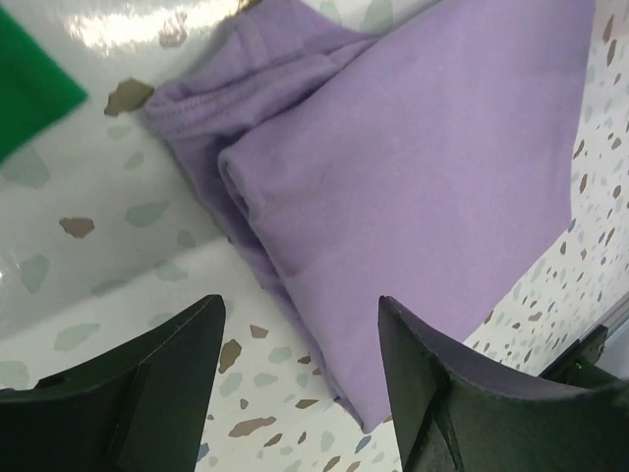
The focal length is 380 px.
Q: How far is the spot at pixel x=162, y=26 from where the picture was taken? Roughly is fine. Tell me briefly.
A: Close to 14 centimetres.
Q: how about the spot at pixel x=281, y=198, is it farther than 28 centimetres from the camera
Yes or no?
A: no
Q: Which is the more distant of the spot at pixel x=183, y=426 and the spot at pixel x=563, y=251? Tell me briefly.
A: The spot at pixel x=563, y=251, by depth.
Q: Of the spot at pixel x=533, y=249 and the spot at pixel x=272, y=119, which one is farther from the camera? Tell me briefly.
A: That's the spot at pixel x=533, y=249.
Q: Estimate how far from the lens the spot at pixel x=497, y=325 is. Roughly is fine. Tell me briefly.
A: That's 38 centimetres.
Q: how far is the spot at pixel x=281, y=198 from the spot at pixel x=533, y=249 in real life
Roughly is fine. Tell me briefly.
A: It comes to 24 centimetres.
